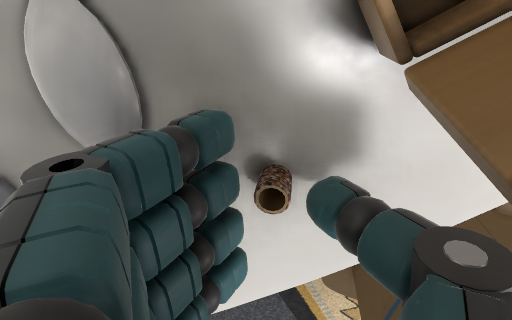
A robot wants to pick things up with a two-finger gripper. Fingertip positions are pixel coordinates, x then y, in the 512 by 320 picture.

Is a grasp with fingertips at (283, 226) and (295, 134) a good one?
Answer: Yes

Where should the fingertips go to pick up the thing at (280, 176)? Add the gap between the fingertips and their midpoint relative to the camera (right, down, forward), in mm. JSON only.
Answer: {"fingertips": [[241, 175], [309, 187]], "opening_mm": 44, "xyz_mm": [12, 14, 197]}

